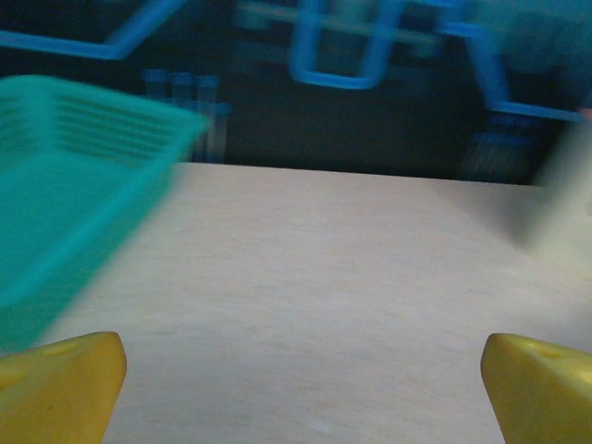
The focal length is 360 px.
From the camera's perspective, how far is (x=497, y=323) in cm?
42.2

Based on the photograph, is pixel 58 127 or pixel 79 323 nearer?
pixel 79 323

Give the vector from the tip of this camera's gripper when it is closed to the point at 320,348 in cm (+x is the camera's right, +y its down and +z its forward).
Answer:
(2.3, 9.0, 25.9)

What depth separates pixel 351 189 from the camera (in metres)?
0.607

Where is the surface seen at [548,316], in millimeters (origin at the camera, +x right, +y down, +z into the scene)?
(318, 120, 447)

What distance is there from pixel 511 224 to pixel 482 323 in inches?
10.81

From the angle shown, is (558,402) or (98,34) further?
(98,34)

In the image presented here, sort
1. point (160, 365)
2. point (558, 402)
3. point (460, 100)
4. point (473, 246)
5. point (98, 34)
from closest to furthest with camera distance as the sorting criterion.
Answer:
point (558, 402), point (160, 365), point (98, 34), point (473, 246), point (460, 100)

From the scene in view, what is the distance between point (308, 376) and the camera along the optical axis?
1.066 feet

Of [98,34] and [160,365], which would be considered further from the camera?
[98,34]

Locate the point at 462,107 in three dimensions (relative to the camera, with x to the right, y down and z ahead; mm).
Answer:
(299, -205, 643)

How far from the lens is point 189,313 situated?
13.99 inches

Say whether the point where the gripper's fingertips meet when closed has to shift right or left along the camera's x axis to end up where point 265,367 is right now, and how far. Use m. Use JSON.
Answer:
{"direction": "left", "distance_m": 0.029}

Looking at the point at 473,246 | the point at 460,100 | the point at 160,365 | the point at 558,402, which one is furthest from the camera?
the point at 460,100

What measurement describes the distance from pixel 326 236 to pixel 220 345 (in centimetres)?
21.7

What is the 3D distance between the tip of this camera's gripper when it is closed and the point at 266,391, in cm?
24.3

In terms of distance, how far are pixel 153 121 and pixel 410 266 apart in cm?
39.3

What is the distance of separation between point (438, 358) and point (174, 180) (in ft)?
1.270

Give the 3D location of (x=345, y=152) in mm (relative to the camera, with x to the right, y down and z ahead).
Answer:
(90, -125, 652)

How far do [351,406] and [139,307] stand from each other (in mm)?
219

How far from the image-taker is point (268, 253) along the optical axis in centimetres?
44.3

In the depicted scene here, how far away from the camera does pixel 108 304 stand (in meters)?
0.345

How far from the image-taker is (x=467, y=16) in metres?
0.550

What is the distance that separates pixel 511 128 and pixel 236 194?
54.9cm

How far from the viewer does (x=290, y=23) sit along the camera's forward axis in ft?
1.671

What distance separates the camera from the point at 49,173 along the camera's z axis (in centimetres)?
48.2

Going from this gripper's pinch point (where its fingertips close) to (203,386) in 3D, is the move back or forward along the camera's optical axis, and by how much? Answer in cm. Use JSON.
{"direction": "forward", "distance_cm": 20.8}
